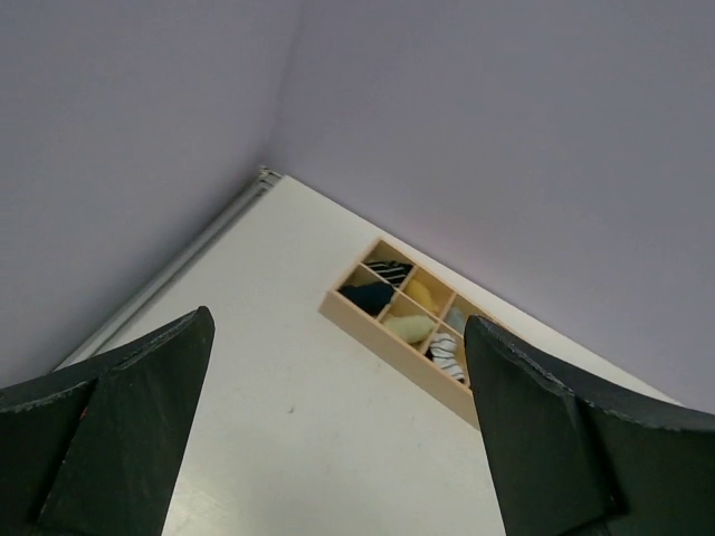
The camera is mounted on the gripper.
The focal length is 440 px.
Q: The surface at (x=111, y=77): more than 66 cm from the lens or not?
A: Nope
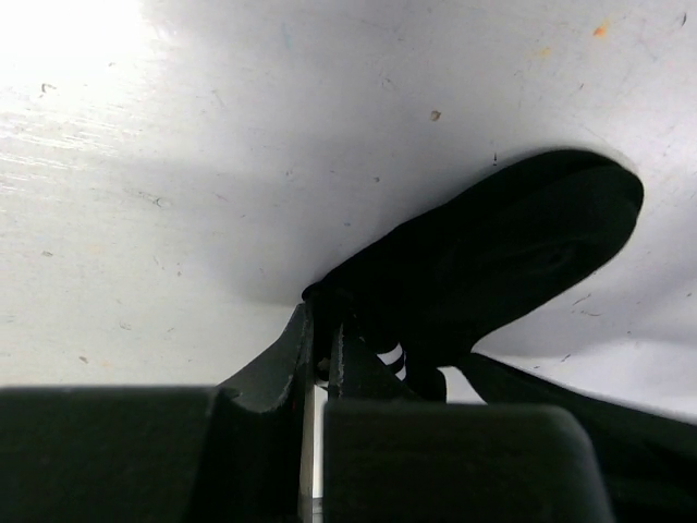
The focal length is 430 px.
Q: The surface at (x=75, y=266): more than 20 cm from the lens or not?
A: Nope
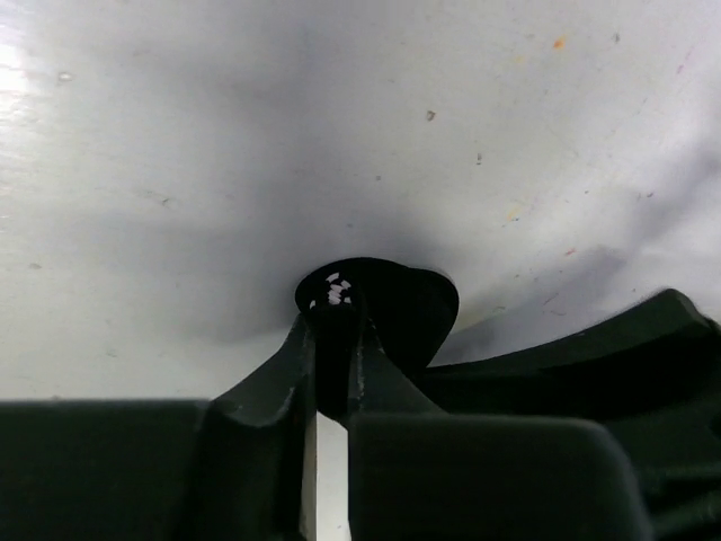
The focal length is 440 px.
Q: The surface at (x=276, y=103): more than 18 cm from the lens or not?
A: Nope
